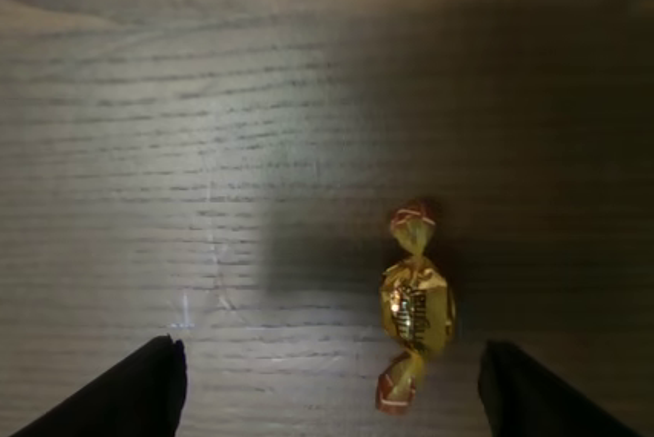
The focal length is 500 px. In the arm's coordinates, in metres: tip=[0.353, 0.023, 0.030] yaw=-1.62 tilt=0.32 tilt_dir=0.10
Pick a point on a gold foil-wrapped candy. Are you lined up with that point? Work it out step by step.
Gold foil-wrapped candy: pixel (414, 308)
Where the gripper would land: (349, 267)
Offset right in the image: about 0.017 m
Offset up in the image: about -0.005 m
Image right, in the arm's axes = (cos(yaw), sin(yaw)) = (cos(-1.62), sin(-1.62)) = (-0.049, -0.999)
Image up, in the arm's axes = (-sin(yaw), cos(yaw)) = (0.999, -0.049)
Move = offset right * image right + offset up * image up = 0.017 * (-0.049, -0.999) + (-0.005) * (0.999, -0.049) = (-0.006, -0.017) m
New position = tip + move = (0.353, 0.023) + (-0.006, -0.017) = (0.347, 0.006) m
Distance to move = sqrt((-0.006)^2 + (-0.017)^2) = 0.018 m
Lined up (within 0.02 m)? 0.018 < 0.02, so yes
